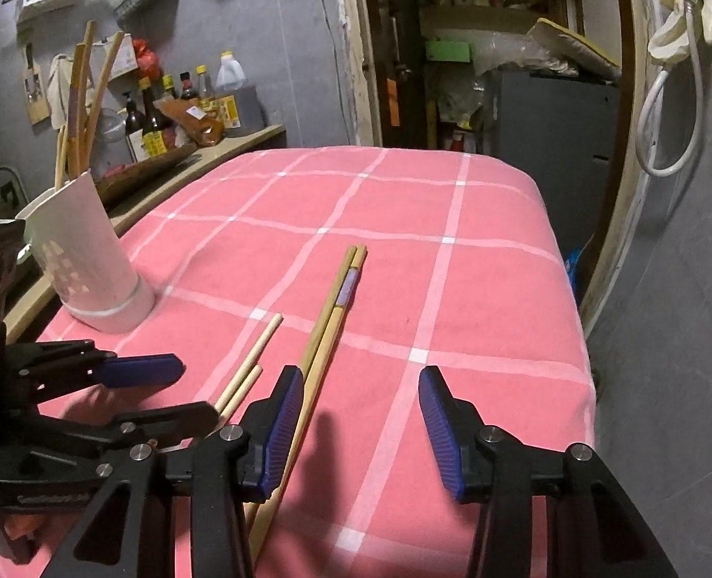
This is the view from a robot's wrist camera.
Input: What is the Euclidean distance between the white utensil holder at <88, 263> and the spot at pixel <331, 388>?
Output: 20.3 centimetres.
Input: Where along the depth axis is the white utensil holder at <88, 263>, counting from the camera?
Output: 17.4 centimetres.
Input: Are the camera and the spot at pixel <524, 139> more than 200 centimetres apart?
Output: Nope.
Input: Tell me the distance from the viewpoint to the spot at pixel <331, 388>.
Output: 15.7 centimetres.
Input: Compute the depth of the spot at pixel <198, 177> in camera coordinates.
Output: 55.3 centimetres.
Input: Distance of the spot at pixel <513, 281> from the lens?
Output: 19.4 centimetres.
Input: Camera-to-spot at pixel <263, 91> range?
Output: 72.0 centimetres.
